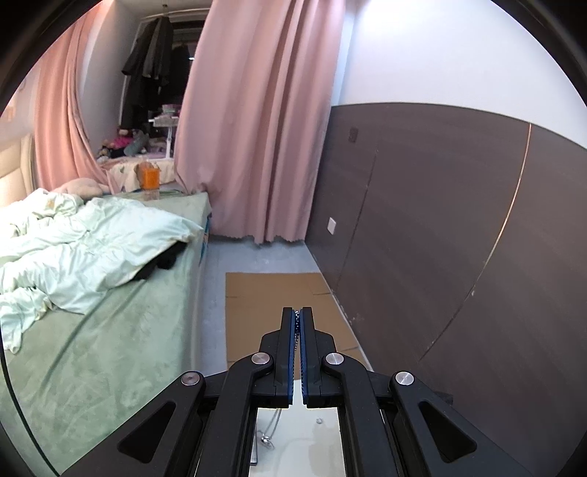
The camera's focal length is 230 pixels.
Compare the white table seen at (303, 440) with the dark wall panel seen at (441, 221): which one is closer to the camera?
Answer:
The white table is closest.
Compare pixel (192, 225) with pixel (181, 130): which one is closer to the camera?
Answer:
Pixel (192, 225) is closest.
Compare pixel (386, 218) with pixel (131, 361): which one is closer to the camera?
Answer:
Pixel (131, 361) is closest.
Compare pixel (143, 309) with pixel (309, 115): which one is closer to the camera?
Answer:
Pixel (143, 309) is closest.
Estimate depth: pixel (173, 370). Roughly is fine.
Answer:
Looks like 41 cm.
